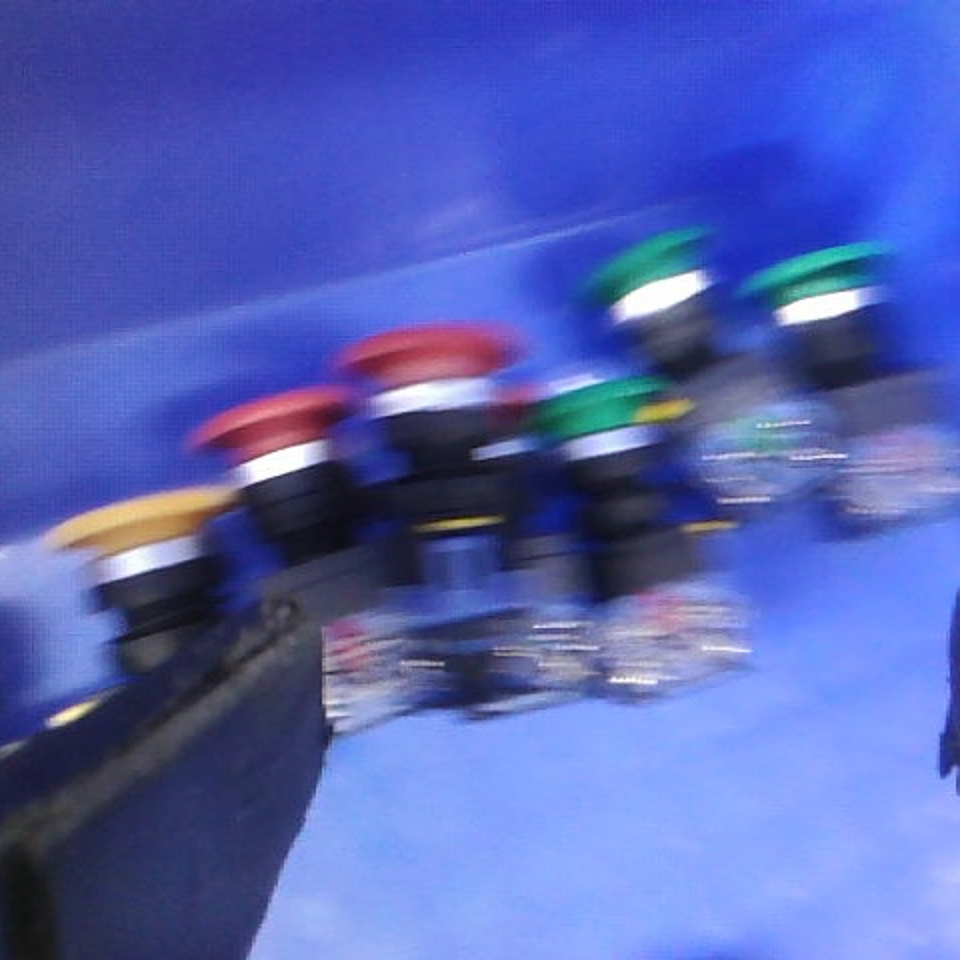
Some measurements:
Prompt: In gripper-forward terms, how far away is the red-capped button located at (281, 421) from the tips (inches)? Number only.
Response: 3.7

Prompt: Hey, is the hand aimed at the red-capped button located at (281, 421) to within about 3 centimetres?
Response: no

